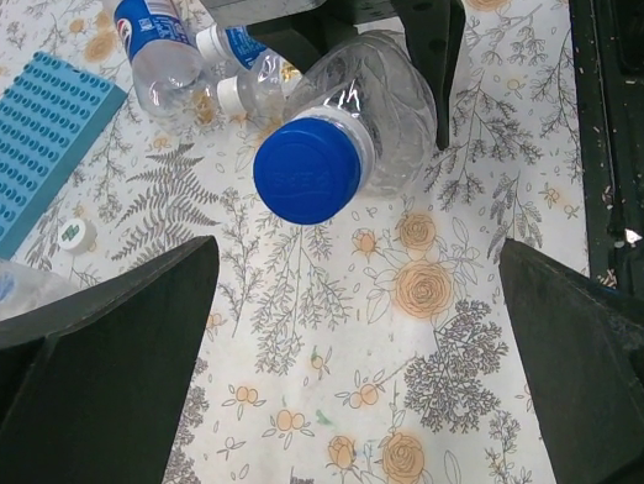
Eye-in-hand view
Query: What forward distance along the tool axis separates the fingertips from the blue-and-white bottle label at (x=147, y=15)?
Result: 30.9 centimeters
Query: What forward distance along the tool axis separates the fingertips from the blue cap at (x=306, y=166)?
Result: 1.2 centimeters
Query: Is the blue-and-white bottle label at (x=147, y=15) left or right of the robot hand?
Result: left
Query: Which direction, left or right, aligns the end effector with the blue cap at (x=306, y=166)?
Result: left
